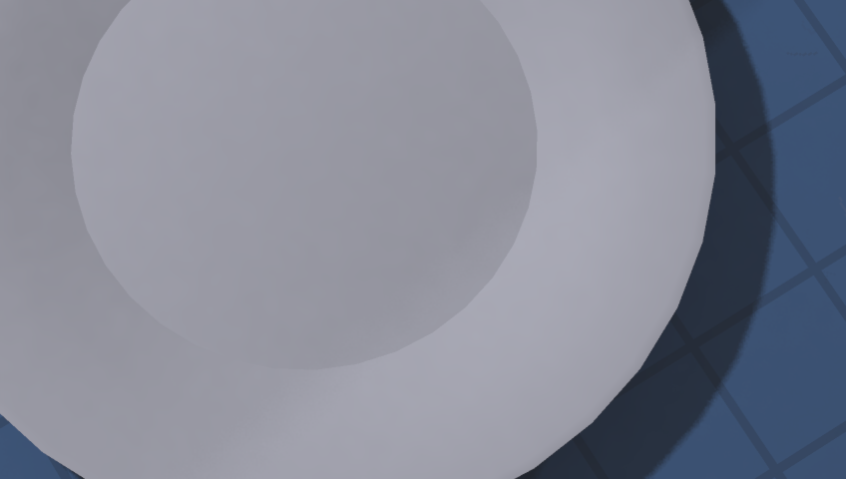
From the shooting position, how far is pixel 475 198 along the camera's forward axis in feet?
2.501

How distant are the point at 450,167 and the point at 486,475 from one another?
0.313ft

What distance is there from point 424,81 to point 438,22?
0.062 ft

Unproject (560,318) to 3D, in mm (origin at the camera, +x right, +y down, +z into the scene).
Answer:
(39, 23, 745)

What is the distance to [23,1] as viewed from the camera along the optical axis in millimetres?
767

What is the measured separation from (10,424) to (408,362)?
0.115 metres

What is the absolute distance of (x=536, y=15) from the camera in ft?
2.539

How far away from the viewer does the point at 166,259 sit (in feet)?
2.480

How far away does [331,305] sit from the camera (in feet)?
2.471

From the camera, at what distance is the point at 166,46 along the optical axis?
0.773 meters

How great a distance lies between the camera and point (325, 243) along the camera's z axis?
0.758 m

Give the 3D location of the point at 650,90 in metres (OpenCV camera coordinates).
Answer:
(0.066, -0.043, 0.760)

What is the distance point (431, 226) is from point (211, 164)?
6.7cm

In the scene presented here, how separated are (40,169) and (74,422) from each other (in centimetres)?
7.8

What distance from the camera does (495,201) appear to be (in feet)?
2.501

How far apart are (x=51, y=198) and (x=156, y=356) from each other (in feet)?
0.186

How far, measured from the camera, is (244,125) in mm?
767

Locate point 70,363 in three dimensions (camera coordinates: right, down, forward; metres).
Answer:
(-0.099, 0.035, 0.738)
